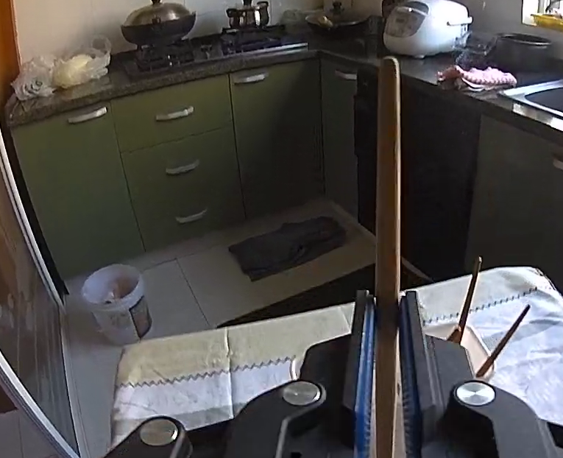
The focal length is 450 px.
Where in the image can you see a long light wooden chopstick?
(386, 192)

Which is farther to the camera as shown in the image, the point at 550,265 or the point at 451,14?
the point at 451,14

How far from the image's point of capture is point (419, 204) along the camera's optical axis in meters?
1.48

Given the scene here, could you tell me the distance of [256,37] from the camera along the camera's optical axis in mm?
1861

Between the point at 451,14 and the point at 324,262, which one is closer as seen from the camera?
the point at 451,14

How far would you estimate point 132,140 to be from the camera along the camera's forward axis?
162.9cm

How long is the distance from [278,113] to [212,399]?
1496 mm

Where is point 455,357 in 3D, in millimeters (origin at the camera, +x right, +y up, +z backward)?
(38, -30, -95)

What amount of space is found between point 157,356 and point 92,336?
1.21 meters

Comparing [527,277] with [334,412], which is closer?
[334,412]

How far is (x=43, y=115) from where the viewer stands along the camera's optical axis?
143.0cm

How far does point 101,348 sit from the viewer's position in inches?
60.84

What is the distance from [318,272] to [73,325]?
40.05 inches

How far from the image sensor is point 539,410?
1.334ft

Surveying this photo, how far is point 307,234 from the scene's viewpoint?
199.4 cm

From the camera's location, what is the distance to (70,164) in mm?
1560

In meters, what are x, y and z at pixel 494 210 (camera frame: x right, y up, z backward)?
(0.583, 0.046, -1.153)

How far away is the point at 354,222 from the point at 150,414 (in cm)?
164.5
